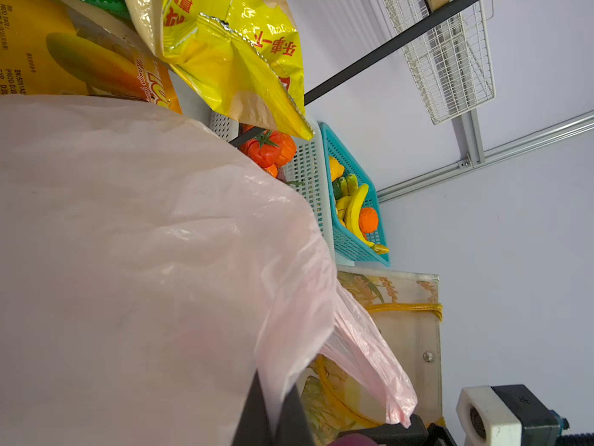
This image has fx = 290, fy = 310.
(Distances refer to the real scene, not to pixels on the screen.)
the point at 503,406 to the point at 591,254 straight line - 0.683 m.
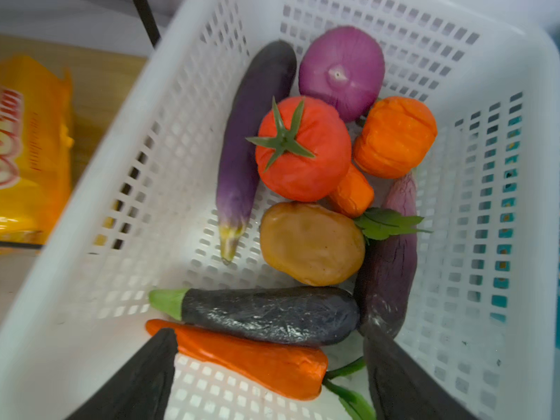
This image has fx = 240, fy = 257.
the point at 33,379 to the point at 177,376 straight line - 0.108 m.
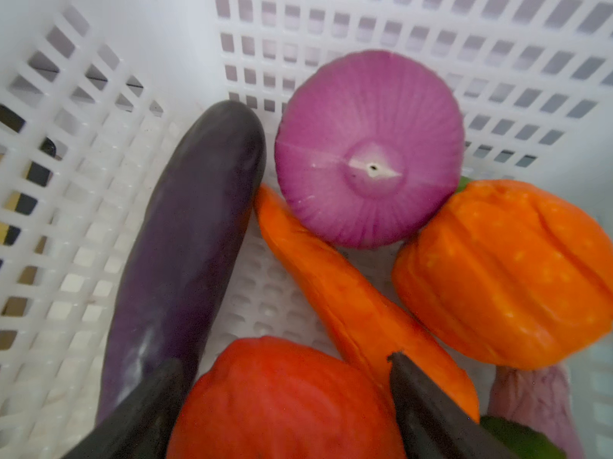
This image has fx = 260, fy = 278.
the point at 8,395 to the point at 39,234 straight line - 0.054 m.
